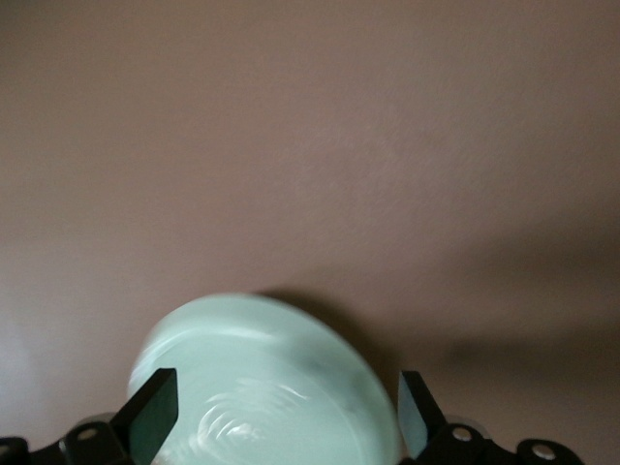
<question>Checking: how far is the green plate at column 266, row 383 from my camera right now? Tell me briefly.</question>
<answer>9 inches or so.</answer>
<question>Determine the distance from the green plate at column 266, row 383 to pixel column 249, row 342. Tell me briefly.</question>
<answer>Estimated: 1 inch.</answer>
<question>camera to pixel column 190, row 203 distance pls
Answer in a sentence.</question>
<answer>It's about 11 inches away.</answer>
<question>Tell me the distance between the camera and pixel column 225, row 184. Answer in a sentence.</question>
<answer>The camera is 10 inches from pixel column 225, row 184.</answer>
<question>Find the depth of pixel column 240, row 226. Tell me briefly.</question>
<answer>Somewhere near 10 inches.</answer>
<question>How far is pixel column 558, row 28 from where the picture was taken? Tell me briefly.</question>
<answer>7 inches from the camera.</answer>
